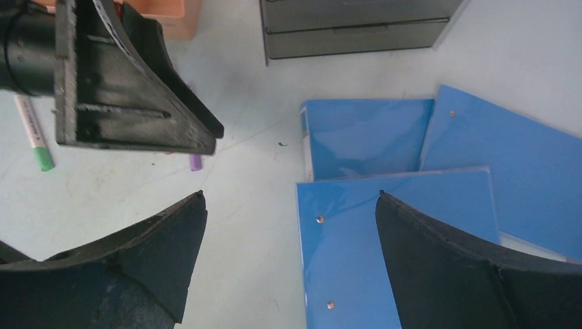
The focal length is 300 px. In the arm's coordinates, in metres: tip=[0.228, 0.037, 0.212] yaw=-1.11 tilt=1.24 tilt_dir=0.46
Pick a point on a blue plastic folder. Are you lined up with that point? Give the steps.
Blue plastic folder: at (362, 133)
Spot straight below the gripper: (289, 238)
Gap right in the image ~ 0.092 m
Gap up in the image ~ 0.129 m
Image right, in the arm's axes = (cos(yaw), sin(yaw)) = (cos(-1.11), sin(-1.11)) = (0.445, -0.896)
Image up, in the arm's axes = (-sin(yaw), cos(yaw)) = (0.896, 0.445)
Move = gap right * image right + gap up * image up = 0.092 * (0.445, -0.896) + 0.129 * (0.896, 0.445) = (0.157, -0.025) m
Goal = tip + move = (0.228, 0.037) + (0.157, -0.025) = (0.385, 0.012) m
Distance to move = sqrt(0.157**2 + (-0.025)**2) = 0.159 m
Lined up (within 0.02 m)? 0.159 >= 0.02, so no
